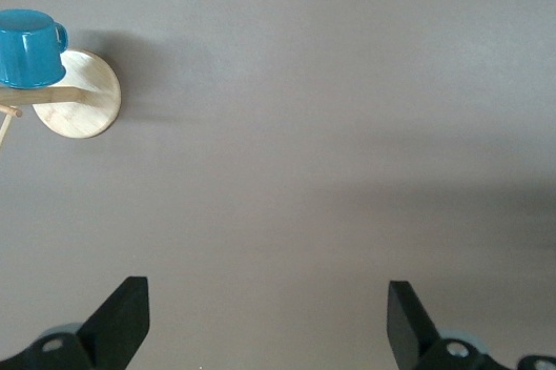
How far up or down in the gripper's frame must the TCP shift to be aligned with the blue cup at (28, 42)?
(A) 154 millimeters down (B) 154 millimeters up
(B) 154 millimeters up
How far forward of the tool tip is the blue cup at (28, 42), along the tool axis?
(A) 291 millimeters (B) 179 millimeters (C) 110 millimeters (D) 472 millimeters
(A) 291 millimeters
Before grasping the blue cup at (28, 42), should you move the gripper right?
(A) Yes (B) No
(B) No
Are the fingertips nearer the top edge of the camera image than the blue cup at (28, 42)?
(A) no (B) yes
(A) no
